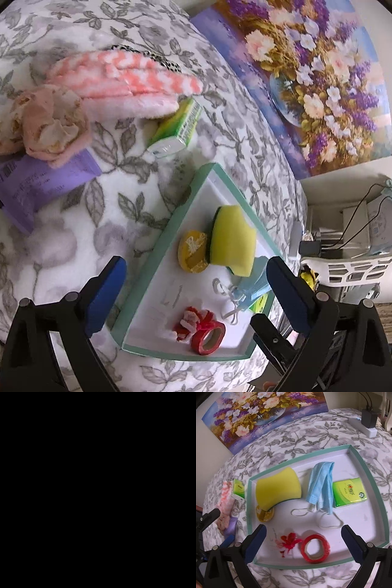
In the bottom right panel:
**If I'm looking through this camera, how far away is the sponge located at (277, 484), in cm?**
roughly 18.6 cm

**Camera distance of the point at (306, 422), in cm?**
roughly 31.9 cm

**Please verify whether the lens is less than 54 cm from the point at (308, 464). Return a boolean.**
true

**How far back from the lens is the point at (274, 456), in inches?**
roughly 11.4 in

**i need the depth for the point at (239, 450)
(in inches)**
roughly 17.7 in

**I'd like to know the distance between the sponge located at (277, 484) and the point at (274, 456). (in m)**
roughly 0.147 m

